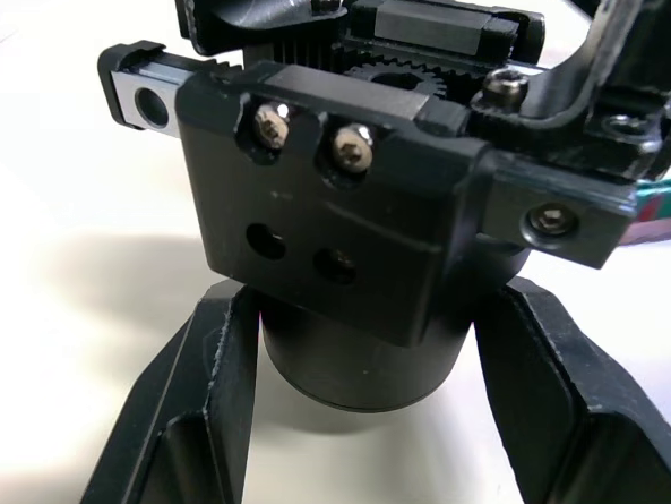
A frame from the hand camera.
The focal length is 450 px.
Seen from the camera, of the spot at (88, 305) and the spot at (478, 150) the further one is the spot at (88, 305).
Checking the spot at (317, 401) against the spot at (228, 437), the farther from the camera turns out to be the spot at (317, 401).
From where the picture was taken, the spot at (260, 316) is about 0.093 m away.
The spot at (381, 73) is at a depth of 0.074 m.
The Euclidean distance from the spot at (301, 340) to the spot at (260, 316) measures 0.013 m.
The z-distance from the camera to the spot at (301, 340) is 0.084 m.
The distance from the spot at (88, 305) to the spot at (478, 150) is 0.103 m.
